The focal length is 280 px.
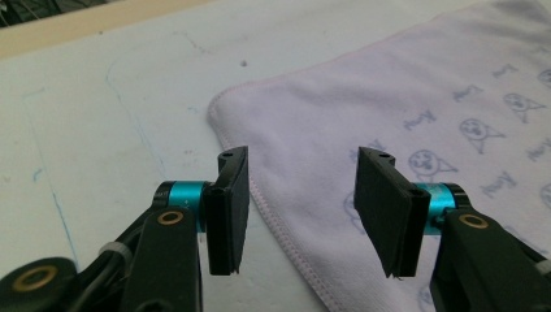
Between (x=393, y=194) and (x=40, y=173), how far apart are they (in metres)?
0.182

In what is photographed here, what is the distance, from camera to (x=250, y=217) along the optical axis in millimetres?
150

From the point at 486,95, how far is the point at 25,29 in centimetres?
37.1

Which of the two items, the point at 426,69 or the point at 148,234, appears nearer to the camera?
the point at 148,234

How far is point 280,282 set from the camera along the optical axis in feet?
0.438

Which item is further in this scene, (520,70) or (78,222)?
(520,70)

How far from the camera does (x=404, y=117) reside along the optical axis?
0.198 m

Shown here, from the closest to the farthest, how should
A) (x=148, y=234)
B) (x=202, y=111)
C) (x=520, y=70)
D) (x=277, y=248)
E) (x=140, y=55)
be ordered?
1. (x=148, y=234)
2. (x=277, y=248)
3. (x=202, y=111)
4. (x=140, y=55)
5. (x=520, y=70)

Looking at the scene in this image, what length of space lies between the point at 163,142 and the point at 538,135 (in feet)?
0.838

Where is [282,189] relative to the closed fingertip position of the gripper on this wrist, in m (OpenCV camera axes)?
(-0.006, 0.011, 0.047)

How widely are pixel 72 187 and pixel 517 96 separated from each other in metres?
0.314

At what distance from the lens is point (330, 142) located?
7.14 inches

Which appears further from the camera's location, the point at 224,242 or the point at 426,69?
the point at 426,69

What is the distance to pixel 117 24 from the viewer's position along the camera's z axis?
0.780 feet

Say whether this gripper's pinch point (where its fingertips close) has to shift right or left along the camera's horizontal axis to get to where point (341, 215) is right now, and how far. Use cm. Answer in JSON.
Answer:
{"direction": "right", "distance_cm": 2.6}

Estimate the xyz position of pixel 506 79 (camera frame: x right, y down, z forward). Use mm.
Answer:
(190, -63, 230)

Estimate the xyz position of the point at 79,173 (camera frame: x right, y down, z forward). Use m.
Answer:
(-0.110, 0.010, 0.158)

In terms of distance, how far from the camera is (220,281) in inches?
5.19

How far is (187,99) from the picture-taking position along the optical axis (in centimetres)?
19.4

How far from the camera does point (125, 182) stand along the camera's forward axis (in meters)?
0.157

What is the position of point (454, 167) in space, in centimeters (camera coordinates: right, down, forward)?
(11.3, 0.7, 17.7)

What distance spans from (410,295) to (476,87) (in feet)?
0.579

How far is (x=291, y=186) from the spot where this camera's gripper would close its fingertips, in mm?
50

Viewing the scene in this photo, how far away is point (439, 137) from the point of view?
0.190 meters

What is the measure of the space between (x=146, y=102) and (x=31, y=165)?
0.073m

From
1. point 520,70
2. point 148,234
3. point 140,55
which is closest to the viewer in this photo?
point 148,234

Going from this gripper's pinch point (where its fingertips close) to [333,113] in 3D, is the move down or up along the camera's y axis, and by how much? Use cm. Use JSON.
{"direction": "up", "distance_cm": 3.7}
